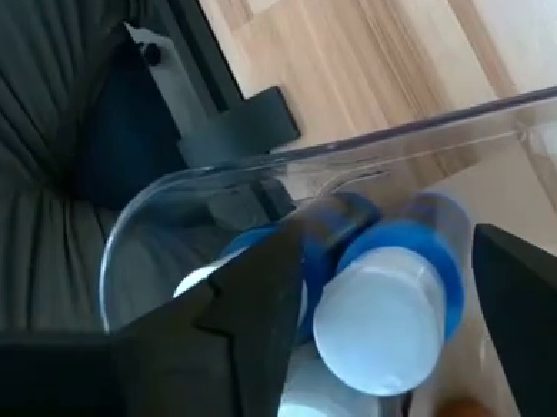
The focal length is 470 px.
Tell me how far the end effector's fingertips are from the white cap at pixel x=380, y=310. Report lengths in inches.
approx 0.8 in

